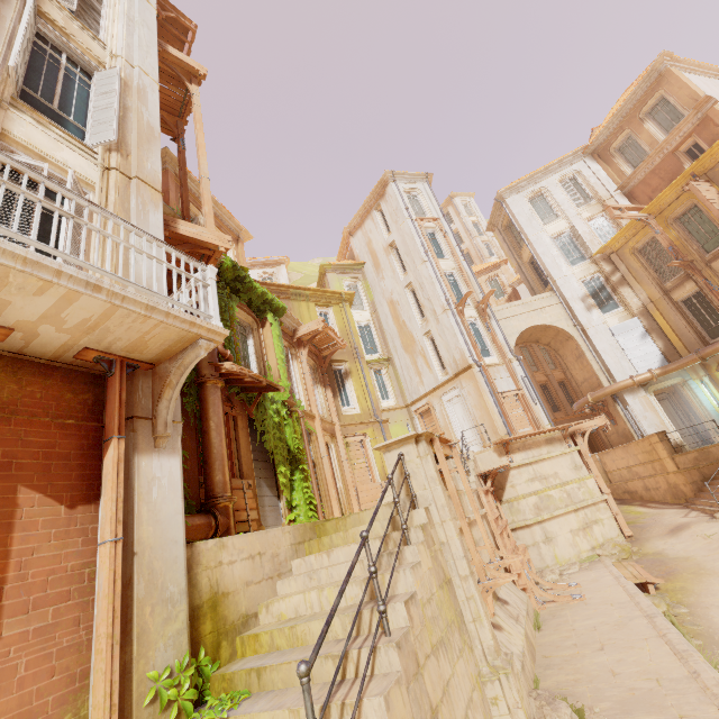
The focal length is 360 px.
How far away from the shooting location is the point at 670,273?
20016 millimetres

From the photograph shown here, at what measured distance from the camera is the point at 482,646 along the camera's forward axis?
17.7 ft

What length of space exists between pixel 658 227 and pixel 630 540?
16.3m

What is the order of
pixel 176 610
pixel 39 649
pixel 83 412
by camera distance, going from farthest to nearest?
pixel 83 412
pixel 176 610
pixel 39 649

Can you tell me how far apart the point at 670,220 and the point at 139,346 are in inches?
1021

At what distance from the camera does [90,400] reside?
4512mm

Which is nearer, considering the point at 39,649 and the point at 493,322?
the point at 39,649

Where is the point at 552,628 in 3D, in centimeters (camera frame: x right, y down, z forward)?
(471, 658, 879)

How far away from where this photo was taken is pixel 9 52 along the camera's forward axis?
5.68m

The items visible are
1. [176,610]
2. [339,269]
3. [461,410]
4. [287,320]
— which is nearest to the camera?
[176,610]

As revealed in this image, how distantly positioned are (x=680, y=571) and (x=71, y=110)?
19.5m

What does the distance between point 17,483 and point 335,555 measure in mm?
4244

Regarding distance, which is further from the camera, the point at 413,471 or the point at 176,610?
the point at 413,471

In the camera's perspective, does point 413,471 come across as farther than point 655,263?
No

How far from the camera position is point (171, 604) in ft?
12.9

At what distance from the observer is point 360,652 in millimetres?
3541

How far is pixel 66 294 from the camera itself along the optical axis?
3.44 m

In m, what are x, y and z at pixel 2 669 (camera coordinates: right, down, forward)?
(-2.99, 2.59, 3.01)

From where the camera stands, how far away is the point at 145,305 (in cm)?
396

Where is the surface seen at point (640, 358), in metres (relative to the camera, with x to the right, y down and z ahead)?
(15.99, -0.03, 20.42)

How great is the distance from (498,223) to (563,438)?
63.2ft

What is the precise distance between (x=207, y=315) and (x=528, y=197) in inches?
1117

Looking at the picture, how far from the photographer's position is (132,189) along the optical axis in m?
6.51
